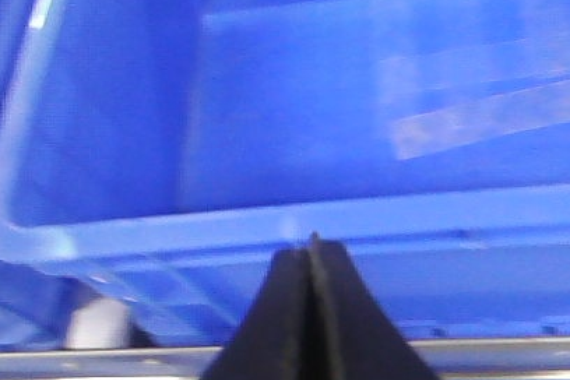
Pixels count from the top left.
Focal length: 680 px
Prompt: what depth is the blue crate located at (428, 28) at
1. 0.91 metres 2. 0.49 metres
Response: 2.

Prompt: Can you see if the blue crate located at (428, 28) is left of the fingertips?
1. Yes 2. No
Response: 2.

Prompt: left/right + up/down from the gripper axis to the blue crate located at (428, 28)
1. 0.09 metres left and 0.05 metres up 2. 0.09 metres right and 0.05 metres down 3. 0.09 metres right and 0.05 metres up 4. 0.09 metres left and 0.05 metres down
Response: 2.

